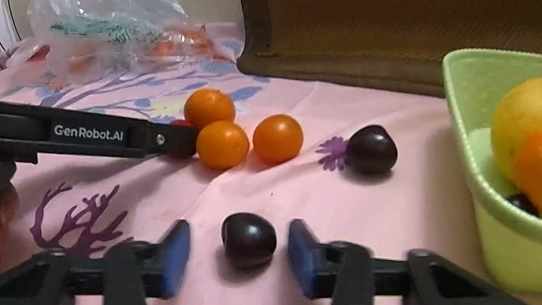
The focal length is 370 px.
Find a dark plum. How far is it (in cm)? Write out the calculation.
Position in the image: (247, 235)
Edge pixels: (245, 213), (253, 267)
Apparent size = √((253 − 245)² + (267 − 213)²) = 55 px
Actual size ≈ 2.4 cm
Distance = focal length × actual size / apparent size = 370 × 2.4 / 55 = 16.1 cm
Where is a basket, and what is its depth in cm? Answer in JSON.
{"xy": [529, 253], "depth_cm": 9.1}
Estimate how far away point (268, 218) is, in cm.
18.5
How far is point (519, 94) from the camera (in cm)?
14.5
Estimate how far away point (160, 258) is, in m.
0.100
